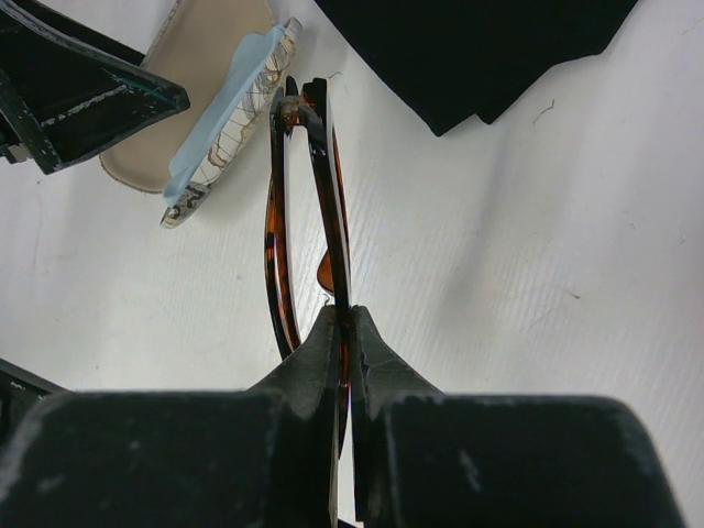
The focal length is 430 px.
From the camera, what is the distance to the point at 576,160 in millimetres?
249

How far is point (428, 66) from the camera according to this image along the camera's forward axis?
0.829 ft

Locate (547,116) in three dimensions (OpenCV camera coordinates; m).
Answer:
(0.115, -0.088, 0.251)

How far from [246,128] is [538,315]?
21.1 cm

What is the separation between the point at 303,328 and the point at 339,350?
207 millimetres

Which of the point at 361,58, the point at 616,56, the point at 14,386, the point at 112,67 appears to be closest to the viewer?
the point at 112,67

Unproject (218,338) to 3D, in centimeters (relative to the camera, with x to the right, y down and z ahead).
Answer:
(-10.3, 5.6, 33.0)

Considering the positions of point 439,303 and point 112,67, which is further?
point 439,303

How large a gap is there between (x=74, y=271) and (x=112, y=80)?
0.717ft

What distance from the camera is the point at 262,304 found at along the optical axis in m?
0.317

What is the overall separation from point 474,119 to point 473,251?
8.1 cm

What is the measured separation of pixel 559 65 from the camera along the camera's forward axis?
0.811 ft

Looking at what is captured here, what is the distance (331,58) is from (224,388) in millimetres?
253

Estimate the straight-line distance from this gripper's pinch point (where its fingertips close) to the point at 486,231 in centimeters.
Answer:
15.0

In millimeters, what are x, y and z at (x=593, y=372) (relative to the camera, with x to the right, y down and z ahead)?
(145, 64, 255)

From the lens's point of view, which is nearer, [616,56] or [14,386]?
[616,56]

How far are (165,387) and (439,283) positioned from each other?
23.8 cm

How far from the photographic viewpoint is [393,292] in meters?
0.287

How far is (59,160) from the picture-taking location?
0.213 m

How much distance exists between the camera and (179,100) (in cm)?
24.1

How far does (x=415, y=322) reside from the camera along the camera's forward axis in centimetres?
28.4

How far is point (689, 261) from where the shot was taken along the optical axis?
0.236 m

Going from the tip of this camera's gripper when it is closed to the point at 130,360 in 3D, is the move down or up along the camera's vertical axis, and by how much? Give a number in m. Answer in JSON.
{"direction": "down", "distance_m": 0.063}

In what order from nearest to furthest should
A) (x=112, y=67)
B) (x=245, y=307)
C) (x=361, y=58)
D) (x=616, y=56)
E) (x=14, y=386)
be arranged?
(x=112, y=67)
(x=616, y=56)
(x=361, y=58)
(x=245, y=307)
(x=14, y=386)

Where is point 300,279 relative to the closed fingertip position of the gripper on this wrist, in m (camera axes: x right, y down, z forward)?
(-0.035, -0.007, 0.157)

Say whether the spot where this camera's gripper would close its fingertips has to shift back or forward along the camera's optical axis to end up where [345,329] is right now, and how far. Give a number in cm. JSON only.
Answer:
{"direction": "back", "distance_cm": 2.8}

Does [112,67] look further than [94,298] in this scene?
No
